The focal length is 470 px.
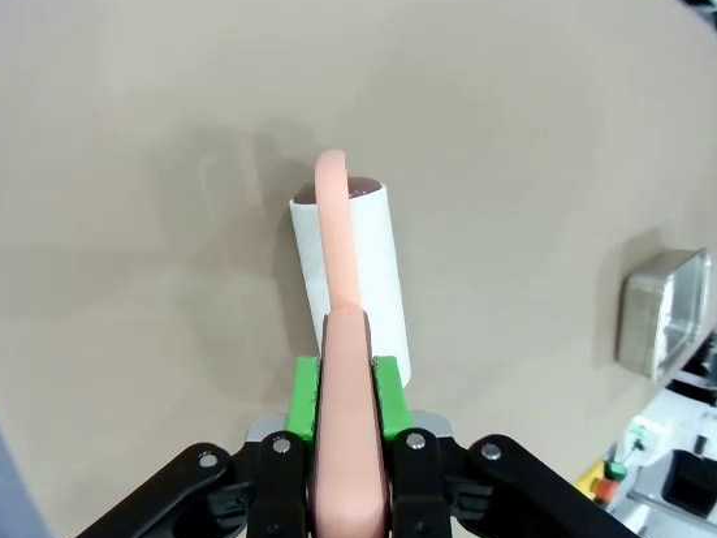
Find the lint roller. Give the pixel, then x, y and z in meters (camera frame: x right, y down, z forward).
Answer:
(349, 267), at (-0.003, 0.000, 0.155)

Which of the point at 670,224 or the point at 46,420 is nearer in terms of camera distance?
the point at 46,420

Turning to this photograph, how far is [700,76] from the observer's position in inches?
23.03

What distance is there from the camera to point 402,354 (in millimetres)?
226

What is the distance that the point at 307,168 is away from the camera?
0.232 metres

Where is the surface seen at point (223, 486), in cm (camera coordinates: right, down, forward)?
(-3.0, 4.9, 9.6)

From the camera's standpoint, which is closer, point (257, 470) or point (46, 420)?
point (257, 470)

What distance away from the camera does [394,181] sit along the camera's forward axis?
0.265 metres

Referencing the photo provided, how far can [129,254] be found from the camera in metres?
0.191

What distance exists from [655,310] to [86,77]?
19.57 inches

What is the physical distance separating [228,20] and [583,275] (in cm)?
35.8

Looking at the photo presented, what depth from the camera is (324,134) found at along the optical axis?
235 mm

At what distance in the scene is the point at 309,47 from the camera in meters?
0.221

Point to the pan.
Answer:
[666,311]

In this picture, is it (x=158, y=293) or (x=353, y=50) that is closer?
(x=158, y=293)

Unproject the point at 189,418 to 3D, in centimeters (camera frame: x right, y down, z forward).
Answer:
(-8.4, 7.5, 21.8)

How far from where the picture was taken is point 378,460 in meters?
0.106

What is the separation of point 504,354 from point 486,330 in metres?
0.035

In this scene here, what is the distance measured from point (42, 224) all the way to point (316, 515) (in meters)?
0.160
